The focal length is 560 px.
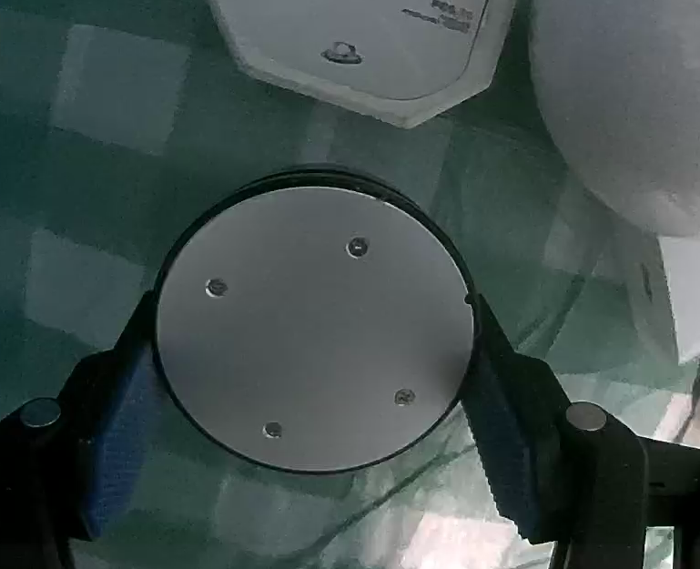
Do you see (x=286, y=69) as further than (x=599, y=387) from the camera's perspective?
No

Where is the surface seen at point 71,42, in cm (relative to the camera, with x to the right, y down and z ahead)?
(-7.7, -6.4, 13.0)

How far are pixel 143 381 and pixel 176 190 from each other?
6.5cm

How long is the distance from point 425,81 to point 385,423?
2.79 inches

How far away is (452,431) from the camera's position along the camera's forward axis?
16.7 cm

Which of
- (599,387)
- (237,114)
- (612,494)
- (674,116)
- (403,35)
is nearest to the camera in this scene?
(612,494)

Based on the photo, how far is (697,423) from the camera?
0.541 ft

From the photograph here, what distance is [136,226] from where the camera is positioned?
14.7 cm

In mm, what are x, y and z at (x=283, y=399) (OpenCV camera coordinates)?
(-12, 22, 106)

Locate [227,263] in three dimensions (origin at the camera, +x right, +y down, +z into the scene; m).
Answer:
(-0.022, -0.003, 0.099)

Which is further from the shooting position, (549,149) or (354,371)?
(549,149)

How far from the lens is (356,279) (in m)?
0.10

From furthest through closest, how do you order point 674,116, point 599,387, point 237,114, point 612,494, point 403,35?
point 599,387, point 237,114, point 403,35, point 674,116, point 612,494

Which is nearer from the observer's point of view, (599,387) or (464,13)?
(464,13)

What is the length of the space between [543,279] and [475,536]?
0.10m

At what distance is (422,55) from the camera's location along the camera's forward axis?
11.1 centimetres

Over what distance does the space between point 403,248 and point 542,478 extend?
47mm

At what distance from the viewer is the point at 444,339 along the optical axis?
0.340 feet

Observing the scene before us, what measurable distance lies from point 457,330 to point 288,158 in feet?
0.21

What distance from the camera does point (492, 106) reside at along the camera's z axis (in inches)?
5.19

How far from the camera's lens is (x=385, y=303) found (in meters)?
0.10

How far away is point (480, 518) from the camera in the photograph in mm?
180

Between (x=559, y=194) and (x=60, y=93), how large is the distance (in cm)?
13.9
